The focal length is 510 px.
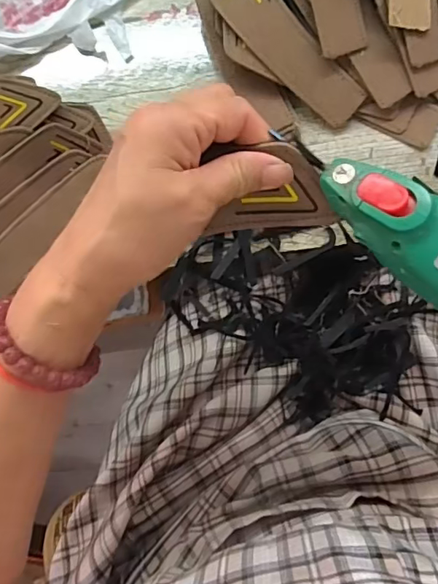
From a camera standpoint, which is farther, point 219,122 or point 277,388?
point 277,388

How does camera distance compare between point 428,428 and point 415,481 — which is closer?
point 415,481

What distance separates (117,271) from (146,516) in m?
0.249

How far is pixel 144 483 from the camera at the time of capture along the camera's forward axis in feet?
1.238

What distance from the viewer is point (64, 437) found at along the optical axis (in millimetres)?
972

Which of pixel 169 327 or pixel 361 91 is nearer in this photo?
pixel 361 91

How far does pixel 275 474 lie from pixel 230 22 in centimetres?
32.8

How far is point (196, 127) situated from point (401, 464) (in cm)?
24.4

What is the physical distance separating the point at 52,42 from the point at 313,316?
32.2 centimetres

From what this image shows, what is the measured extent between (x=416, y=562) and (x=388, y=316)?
0.654 feet

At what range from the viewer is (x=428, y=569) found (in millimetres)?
232

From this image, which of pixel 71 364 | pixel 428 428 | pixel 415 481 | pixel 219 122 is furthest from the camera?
pixel 428 428

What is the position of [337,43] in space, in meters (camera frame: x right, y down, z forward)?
(0.089, -0.188, 0.372)

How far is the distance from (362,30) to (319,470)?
0.315 metres

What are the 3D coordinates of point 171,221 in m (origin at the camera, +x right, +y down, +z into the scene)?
(-0.020, -0.030, 0.213)

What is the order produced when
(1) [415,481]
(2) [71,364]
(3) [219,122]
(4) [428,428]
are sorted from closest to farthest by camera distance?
(3) [219,122]
(2) [71,364]
(1) [415,481]
(4) [428,428]

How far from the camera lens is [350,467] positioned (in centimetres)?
33.6

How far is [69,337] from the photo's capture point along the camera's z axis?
236 millimetres

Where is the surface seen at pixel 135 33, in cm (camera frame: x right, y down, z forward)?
(-7.3, -22.5, 42.8)

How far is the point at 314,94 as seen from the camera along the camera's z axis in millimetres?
395

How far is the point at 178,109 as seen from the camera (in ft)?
0.706

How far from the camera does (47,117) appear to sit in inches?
15.14

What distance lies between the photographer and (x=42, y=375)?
9.16 inches
